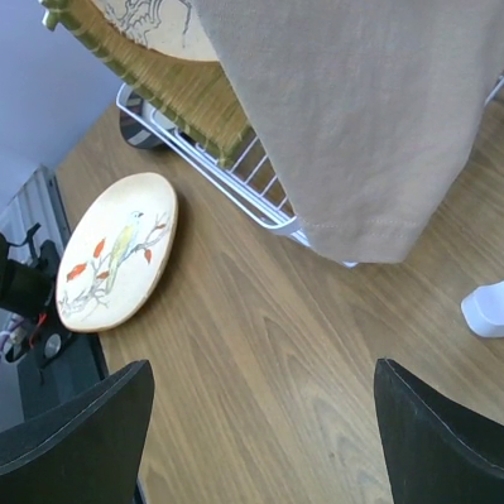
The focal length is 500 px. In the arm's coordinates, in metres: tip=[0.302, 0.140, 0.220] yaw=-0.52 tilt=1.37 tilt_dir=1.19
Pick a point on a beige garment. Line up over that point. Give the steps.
Beige garment: at (363, 94)
Where the gripper would land: (454, 461)
Gap right in the image ≈ 0.037 m (measured in the arm's xy plane; from this camera angle, the point appears left of the landing spot)
Gap up in the image ≈ 0.108 m
Image right, in the arm's axes = (cos(yaw), sin(yaw)) = (cos(-0.52), sin(-0.52)) = (0.868, -0.497)
Image up, in the arm's axes = (-sin(yaw), cos(yaw)) = (0.497, 0.868)
Move = gap right * image right + gap up * image up = 0.037 * (0.868, -0.497) + 0.108 * (0.497, 0.868) = (0.086, 0.075) m
Target = tip + move = (0.302, 0.140) + (0.086, 0.075) = (0.388, 0.215) m
Distance to move = sqrt(0.086^2 + 0.075^2) = 0.114 m
Lined up already (within 0.02 m)? 0.114 >= 0.02, so no
